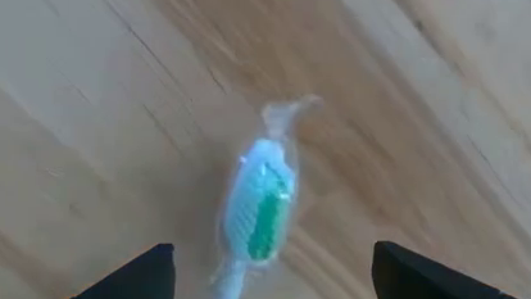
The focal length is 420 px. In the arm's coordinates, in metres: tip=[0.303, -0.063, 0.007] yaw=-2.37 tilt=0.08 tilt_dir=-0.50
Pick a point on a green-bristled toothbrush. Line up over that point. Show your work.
Green-bristled toothbrush: at (261, 203)
Going straight down, the gripper lands at: (281, 249)
Error right in the picture ≈ -0.006 m
Error up in the picture ≈ 0.014 m
Picture right, in the arm's axes = (cos(yaw), sin(yaw)) = (cos(-2.37), sin(-2.37)) = (-0.717, -0.697)
Picture up, in the arm's axes = (-sin(yaw), cos(yaw)) = (0.697, -0.717)
Move = error right × picture right + error up × picture up = -0.006 × (-0.717, -0.697) + 0.014 × (0.697, -0.717) = (0.014, -0.006) m
New position = tip + move = (0.303, -0.063) + (0.014, -0.006) = (0.317, -0.069) m
Length of the move = √(0.014² + (-0.006)²) = 0.015 m
Lined up before moving (within 0.02 m)? 0.015 < 0.02, so yes
